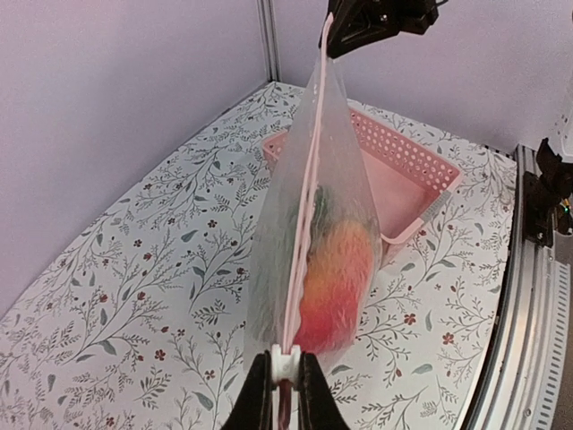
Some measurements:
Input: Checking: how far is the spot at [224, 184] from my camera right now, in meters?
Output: I'd say 0.580 m.
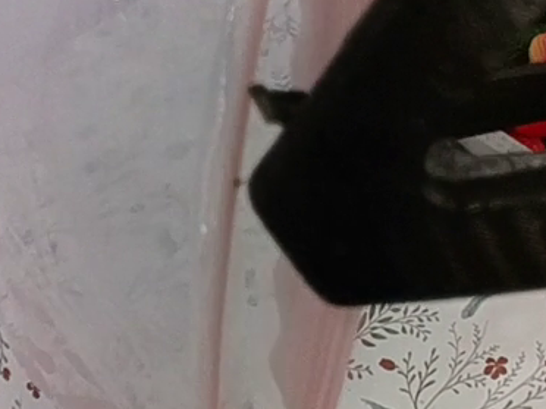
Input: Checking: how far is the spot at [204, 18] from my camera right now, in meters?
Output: I'd say 0.407 m.
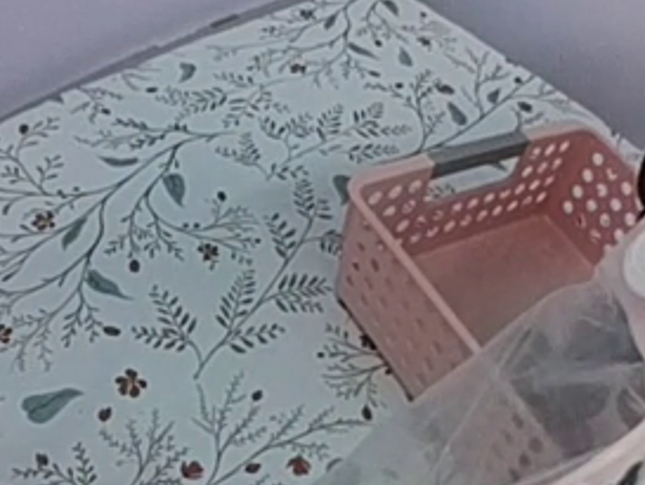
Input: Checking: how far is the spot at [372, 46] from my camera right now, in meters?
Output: I'd say 0.701 m.
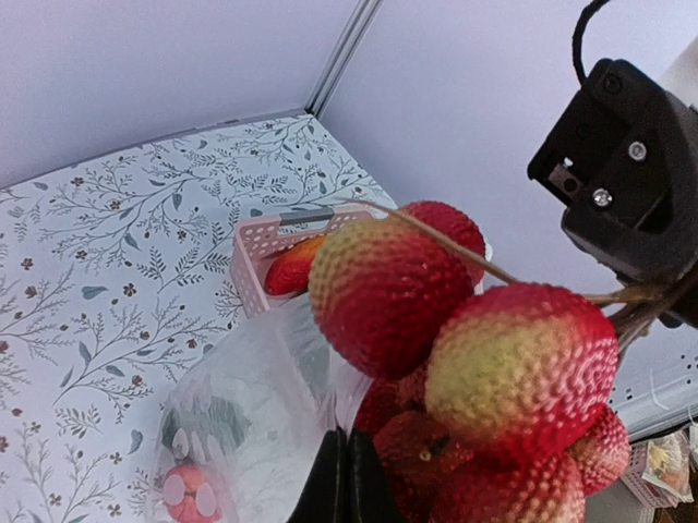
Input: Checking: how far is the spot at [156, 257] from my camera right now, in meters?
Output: I'd say 0.429 m.
